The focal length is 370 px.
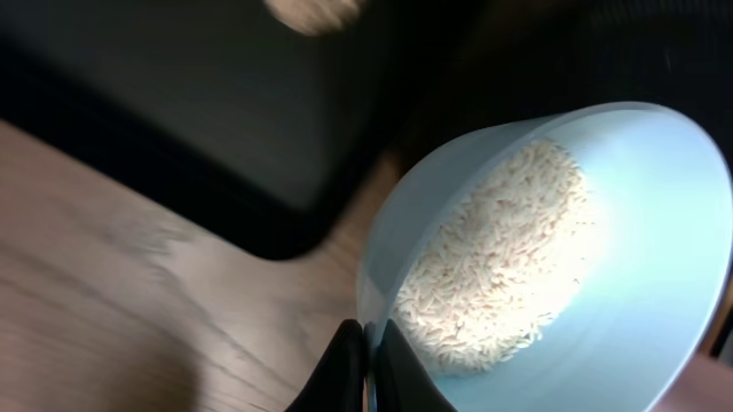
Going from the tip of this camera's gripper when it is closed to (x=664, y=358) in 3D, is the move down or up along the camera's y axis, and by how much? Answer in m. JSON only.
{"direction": "down", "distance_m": 0.021}

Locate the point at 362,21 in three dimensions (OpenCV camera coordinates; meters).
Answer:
(-0.004, -0.093, 0.186)

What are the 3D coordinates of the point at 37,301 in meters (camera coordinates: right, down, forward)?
(-0.172, 0.049, 0.190)

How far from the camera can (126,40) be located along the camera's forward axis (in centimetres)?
17.0

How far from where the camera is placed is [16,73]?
165 mm

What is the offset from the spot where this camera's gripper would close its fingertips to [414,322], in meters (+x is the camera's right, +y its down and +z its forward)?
(0.016, 0.006, 0.031)

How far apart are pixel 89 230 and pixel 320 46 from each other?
0.490ft

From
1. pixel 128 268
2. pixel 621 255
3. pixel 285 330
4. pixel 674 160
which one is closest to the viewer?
pixel 674 160

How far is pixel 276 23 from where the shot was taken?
0.590 ft

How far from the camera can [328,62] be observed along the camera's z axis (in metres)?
0.19

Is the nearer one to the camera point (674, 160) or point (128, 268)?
point (674, 160)

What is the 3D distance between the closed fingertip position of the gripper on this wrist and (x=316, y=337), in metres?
0.14

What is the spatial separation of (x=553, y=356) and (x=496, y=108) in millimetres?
131

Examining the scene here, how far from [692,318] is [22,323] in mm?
301

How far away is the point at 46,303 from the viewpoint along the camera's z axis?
0.19 meters

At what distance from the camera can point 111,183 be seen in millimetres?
184

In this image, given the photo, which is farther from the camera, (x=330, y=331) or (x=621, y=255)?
(x=330, y=331)

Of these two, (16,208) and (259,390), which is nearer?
(16,208)

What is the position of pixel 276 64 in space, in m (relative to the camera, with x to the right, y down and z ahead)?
(-0.046, -0.070, 0.184)

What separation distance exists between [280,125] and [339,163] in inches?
1.44

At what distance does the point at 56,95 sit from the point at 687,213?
26.2 centimetres

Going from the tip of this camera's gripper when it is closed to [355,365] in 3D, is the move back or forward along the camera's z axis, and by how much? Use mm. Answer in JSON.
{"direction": "back", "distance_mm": 24}

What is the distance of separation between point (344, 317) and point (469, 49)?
0.552 ft

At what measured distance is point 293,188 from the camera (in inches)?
7.87

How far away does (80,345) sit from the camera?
0.20m

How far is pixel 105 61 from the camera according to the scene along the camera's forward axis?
0.559ft

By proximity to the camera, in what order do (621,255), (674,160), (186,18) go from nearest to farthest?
(674,160) < (621,255) < (186,18)
